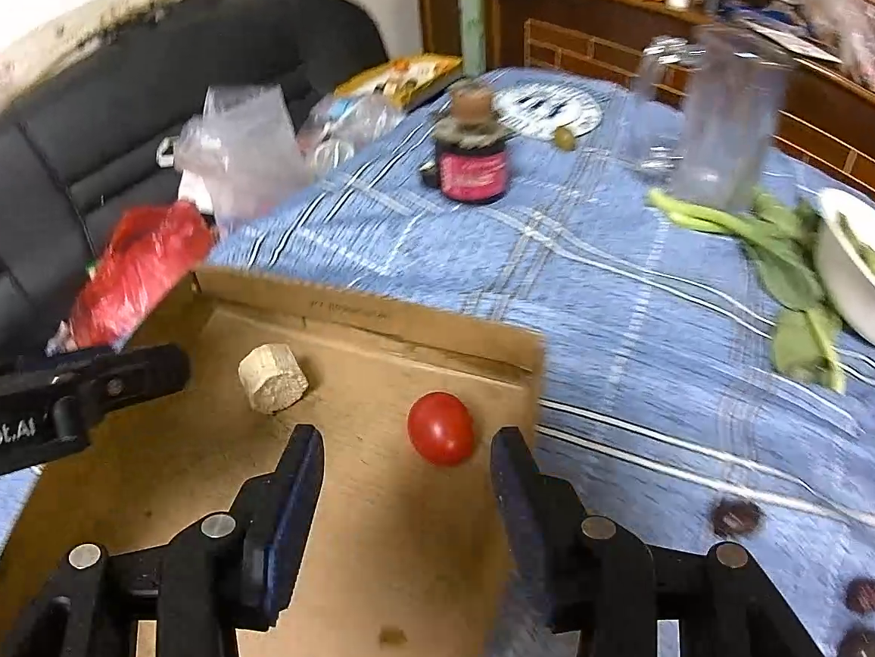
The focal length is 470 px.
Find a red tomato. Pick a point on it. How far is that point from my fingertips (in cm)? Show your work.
Where the fingertips would meet: at (408, 444), depth ≈ 12.9 cm
Red tomato: at (438, 420), depth ≈ 19.4 cm
Ahead = object depth - fingertip depth = 19.4 - 12.9 = 6.5 cm
Right of the fingertips ≈ 1.4 cm
Down from the fingertips ≈ 0.8 cm
Straight-line distance = √(ahead² + right² + down²) = √(6.5² + 1.4² + 0.8²) = 6.7 cm
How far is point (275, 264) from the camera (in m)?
0.296
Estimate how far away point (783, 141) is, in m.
0.572
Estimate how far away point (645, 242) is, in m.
0.294
